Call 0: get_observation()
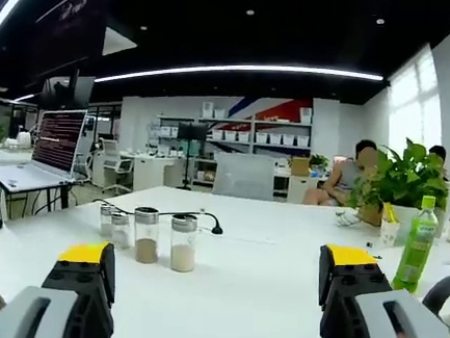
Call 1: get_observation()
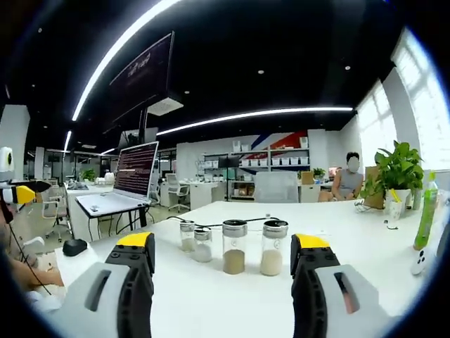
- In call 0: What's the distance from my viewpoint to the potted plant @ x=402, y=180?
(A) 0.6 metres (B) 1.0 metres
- A
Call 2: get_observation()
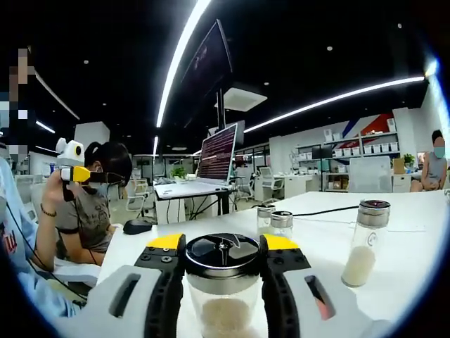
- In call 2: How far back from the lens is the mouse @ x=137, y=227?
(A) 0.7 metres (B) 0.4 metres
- B
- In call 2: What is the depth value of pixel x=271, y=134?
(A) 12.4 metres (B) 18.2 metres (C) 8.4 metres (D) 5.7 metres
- D
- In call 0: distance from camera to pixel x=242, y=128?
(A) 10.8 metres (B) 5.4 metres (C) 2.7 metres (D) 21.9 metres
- B
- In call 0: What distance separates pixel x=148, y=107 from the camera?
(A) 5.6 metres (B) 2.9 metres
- A
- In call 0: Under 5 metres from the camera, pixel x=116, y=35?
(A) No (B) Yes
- B
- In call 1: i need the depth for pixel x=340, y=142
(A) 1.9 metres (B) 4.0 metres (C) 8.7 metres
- B
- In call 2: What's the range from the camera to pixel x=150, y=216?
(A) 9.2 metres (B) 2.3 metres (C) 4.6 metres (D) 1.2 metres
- B
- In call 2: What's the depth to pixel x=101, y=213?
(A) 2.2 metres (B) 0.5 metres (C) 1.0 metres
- B
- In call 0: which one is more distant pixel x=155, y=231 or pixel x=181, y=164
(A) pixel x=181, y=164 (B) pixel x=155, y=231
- A
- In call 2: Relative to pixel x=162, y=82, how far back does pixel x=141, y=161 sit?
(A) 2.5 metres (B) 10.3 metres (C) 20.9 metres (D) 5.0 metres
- A
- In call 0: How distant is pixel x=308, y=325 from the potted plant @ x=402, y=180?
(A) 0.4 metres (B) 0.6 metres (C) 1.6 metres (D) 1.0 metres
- B
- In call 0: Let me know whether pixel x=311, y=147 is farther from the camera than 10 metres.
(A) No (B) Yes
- A
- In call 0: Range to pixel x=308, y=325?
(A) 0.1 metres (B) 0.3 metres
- B
